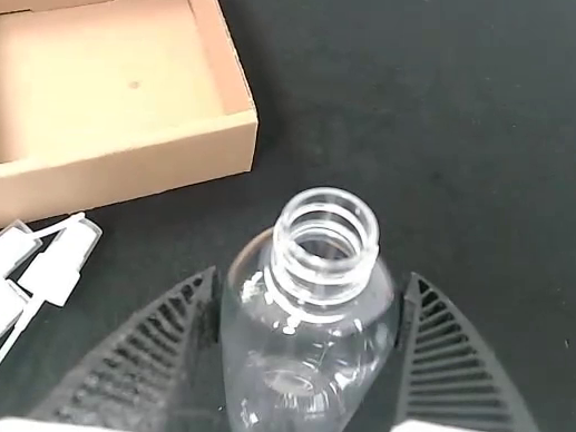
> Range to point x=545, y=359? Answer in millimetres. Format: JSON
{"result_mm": 259}
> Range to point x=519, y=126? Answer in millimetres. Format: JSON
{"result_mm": 303}
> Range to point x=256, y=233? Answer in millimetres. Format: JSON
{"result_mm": 264}
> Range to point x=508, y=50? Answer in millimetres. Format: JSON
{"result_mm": 321}
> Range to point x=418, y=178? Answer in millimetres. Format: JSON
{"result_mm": 285}
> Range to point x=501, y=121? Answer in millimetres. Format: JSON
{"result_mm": 303}
